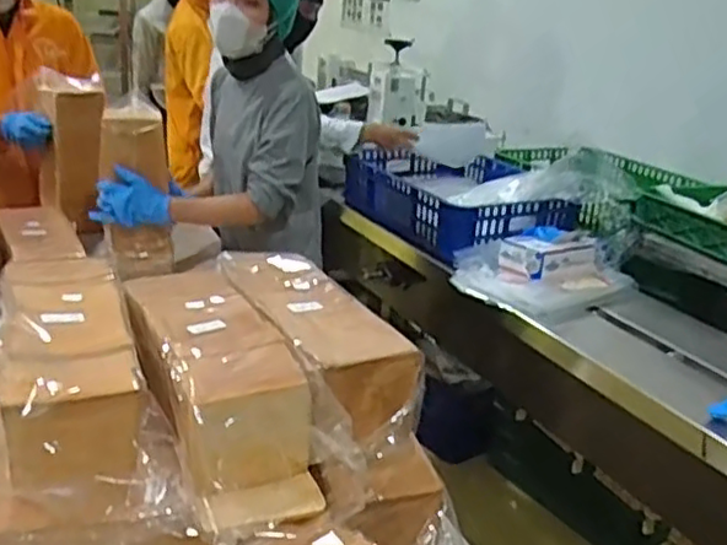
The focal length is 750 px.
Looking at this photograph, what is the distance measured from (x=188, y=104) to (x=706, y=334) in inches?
76.81

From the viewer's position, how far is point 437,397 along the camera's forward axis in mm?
2612

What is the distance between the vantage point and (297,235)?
168.1 centimetres

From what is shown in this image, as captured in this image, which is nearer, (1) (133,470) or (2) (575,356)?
(1) (133,470)

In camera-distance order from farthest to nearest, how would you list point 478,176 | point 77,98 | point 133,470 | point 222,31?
point 478,176, point 77,98, point 222,31, point 133,470

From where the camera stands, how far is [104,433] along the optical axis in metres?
0.74

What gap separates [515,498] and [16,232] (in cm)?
166.3

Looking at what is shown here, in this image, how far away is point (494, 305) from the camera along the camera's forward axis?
5.154 ft

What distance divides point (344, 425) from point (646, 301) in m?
1.09

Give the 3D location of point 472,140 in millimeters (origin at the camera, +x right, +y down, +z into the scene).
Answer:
(325, -395, 2238)

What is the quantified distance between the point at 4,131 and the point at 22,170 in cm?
20.0

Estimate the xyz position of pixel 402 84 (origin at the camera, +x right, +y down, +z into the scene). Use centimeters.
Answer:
(14.5, -70.7, 280.6)

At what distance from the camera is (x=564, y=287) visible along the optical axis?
5.186ft

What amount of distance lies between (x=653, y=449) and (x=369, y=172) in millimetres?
1093

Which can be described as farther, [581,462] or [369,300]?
[369,300]

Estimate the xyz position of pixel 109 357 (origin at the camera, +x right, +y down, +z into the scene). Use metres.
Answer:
(-0.269, 0.090, 0.793)

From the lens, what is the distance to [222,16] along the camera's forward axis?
151.3 cm

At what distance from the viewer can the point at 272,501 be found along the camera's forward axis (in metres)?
0.79

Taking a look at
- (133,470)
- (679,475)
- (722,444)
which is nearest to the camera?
(133,470)

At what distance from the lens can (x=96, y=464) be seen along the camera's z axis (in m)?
0.73

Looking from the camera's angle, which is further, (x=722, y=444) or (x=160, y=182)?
(x=160, y=182)

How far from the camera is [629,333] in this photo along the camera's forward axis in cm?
150.8

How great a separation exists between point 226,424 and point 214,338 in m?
0.14
